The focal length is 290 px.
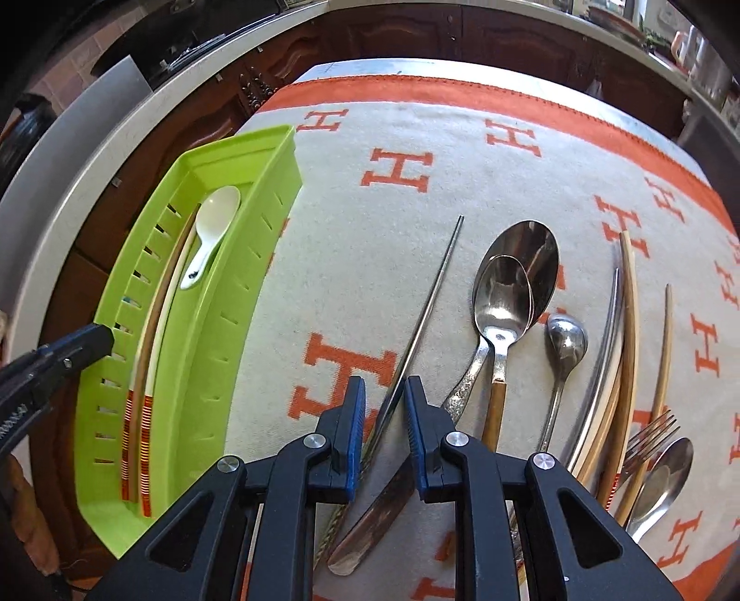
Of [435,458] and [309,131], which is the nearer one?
[435,458]

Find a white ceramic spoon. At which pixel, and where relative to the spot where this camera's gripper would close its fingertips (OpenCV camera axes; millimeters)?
[213, 222], offset (-121, -104, 38)

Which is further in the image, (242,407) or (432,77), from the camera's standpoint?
(432,77)

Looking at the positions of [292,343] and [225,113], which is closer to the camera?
[292,343]

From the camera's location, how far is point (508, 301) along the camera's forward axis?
0.410ft

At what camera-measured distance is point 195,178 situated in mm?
186

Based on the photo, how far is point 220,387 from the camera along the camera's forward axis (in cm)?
12.5

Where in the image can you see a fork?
(648, 439)

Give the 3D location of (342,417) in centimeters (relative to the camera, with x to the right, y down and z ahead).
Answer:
(-1.4, 3.4, 9.2)

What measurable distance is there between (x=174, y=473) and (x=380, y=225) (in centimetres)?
17.2

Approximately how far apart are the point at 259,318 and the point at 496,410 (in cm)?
13.2

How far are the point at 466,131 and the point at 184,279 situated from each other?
22.9 centimetres

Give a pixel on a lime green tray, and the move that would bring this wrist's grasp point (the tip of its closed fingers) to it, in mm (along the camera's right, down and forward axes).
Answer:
(231, 296), offset (-77, -47, 0)

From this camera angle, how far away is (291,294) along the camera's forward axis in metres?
0.15

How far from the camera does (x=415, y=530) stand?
10.4cm

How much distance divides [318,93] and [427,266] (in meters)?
0.27

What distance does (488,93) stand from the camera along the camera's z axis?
0.714ft

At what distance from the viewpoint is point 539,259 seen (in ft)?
0.40

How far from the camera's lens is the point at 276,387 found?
0.448 ft

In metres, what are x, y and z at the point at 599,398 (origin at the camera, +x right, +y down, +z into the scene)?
(0.112, 0.042, 0.110)

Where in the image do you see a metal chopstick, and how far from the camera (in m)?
[430,305], 0.142 m
